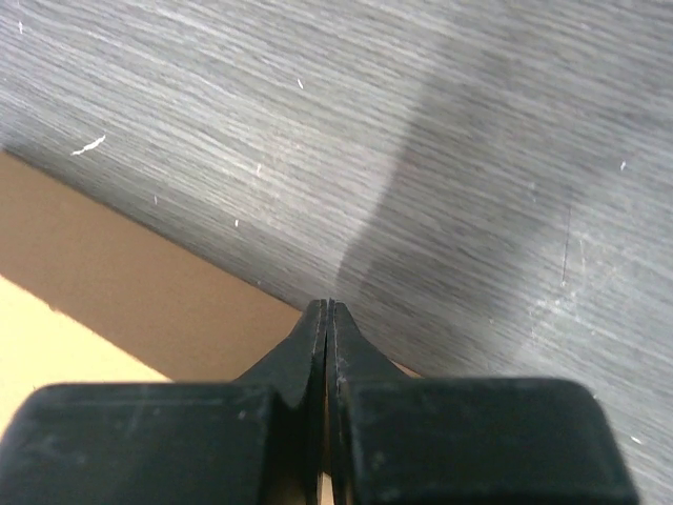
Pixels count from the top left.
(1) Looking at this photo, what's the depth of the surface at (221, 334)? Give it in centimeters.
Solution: 14.9 centimeters.
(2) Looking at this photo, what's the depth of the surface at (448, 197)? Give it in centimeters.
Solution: 14.0 centimeters.
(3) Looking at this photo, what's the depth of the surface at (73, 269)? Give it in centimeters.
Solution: 14.9 centimeters.
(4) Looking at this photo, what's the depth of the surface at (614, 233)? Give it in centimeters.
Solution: 12.6 centimeters.
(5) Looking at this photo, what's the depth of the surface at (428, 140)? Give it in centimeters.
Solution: 13.6 centimeters.
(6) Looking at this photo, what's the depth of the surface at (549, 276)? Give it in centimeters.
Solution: 13.8 centimeters.
